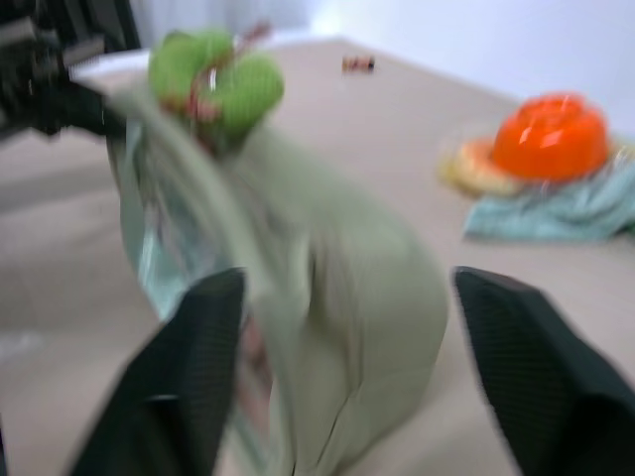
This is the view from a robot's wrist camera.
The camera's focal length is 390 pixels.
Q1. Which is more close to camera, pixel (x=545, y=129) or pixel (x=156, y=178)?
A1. Of the two, pixel (x=545, y=129) and pixel (x=156, y=178), the one nearest the camera is pixel (x=156, y=178).

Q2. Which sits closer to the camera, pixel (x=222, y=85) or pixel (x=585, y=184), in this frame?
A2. Comparing pixel (x=222, y=85) with pixel (x=585, y=184), the nearer to the camera is pixel (x=222, y=85).

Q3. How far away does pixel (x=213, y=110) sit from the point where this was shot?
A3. From where the picture was taken, pixel (x=213, y=110) is about 7.7 in away.

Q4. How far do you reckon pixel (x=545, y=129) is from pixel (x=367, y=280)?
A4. The real-world distance between pixel (x=545, y=129) and pixel (x=367, y=280) is approximately 12.6 in.

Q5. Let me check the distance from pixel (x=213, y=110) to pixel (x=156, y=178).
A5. Pixel (x=213, y=110) and pixel (x=156, y=178) sit about 2.1 in from each other.

